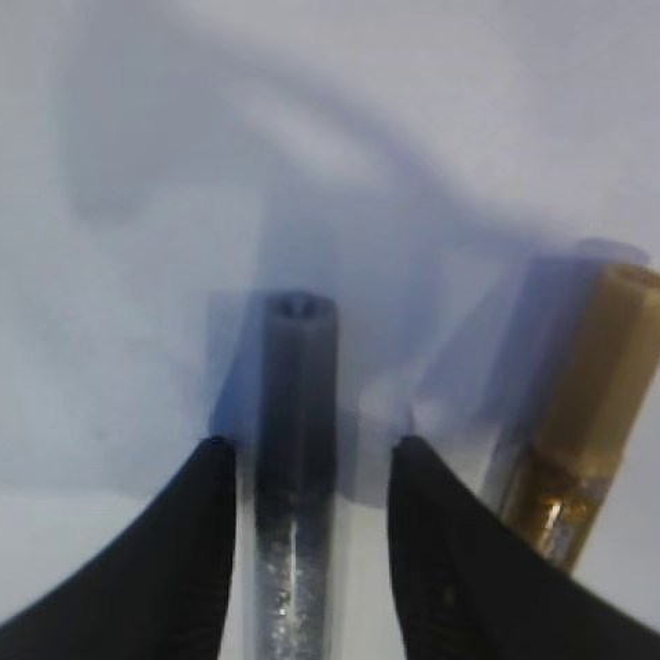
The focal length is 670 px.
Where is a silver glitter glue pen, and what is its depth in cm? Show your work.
Position in the image: (297, 455)
Opposite edges: (252, 474), (335, 475)
Span in pixels = sqrt((335 - 252)^2 + (475 - 474)^2) = 83 px
Physical span ≈ 1.5 cm
Distance from the camera = focal length * physical span / span in pixels = 670 * 1.5 / 83 = 12.1 cm
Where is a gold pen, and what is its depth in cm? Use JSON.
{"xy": [590, 399], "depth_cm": 10.5}
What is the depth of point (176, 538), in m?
0.09
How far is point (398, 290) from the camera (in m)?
0.11
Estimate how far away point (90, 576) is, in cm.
7.7
